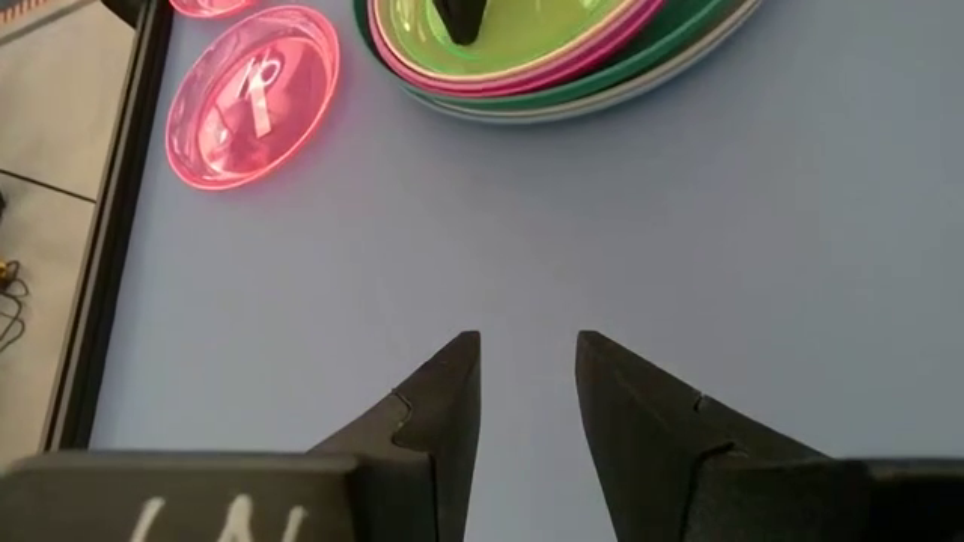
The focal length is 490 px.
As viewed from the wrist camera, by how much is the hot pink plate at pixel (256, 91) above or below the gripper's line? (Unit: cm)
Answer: Up: 6.2 centimetres
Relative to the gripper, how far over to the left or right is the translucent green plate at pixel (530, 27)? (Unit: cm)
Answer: Right: 1.4 centimetres
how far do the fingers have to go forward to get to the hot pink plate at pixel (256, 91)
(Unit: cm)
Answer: 29.8 centimetres
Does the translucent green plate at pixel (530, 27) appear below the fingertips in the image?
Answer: No
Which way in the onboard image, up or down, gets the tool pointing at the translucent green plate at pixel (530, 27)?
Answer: Up
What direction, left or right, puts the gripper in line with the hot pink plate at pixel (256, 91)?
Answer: Left
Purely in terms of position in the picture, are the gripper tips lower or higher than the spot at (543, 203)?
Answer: Lower
